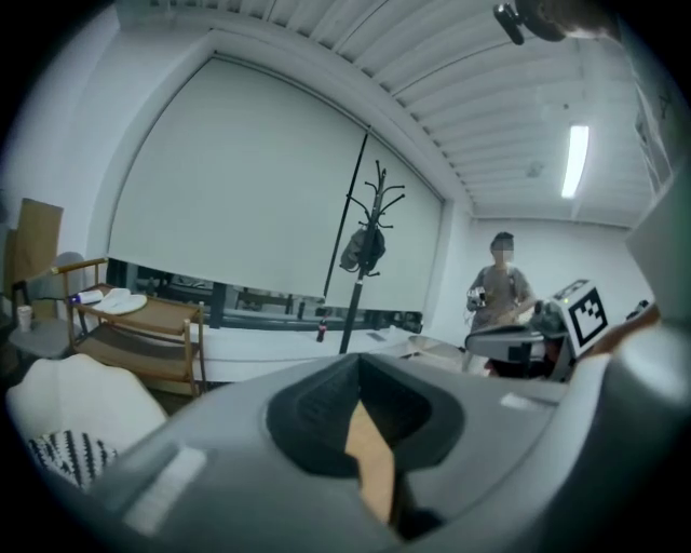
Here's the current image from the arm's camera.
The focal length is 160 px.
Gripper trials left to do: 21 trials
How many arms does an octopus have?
Eight arms
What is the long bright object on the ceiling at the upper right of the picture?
It is a ceiling light that is switched on.
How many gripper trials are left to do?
21 trials
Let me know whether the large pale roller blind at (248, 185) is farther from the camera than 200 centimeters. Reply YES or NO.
NO
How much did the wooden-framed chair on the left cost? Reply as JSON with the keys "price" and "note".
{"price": null, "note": "The photo can't show what the chair cost."}
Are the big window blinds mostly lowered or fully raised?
Mostly lowered
